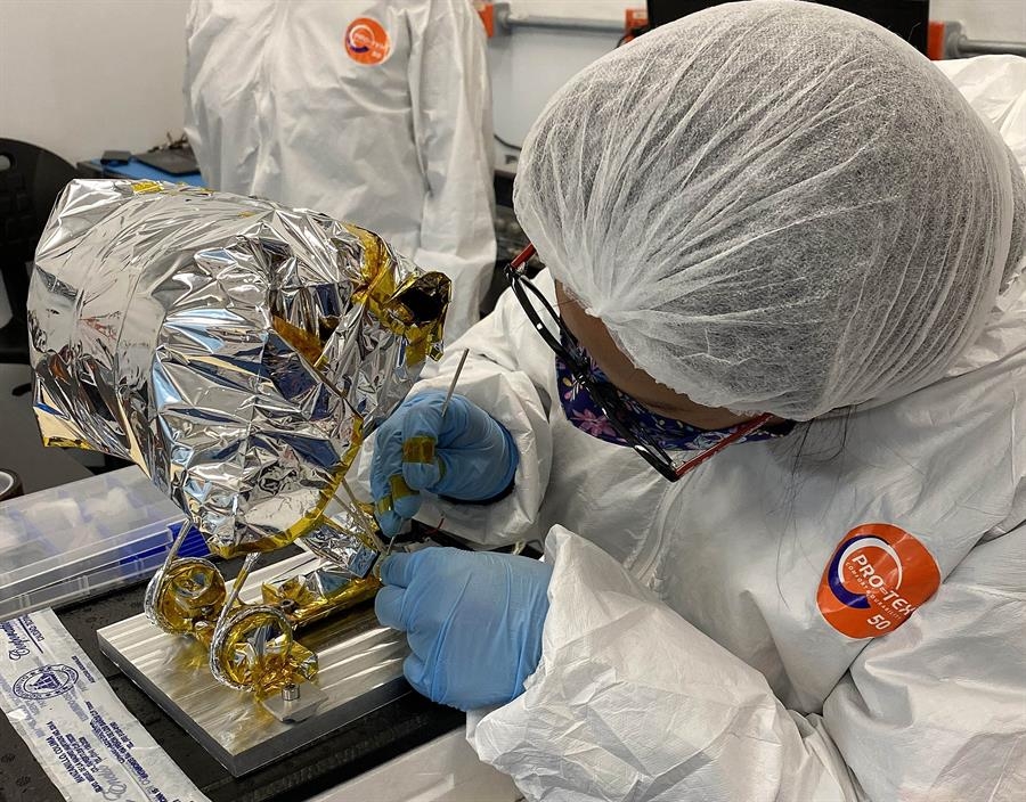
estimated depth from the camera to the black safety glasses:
84.8cm
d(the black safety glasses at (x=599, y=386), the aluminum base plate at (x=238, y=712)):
26.6cm
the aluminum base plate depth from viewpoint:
78.1cm
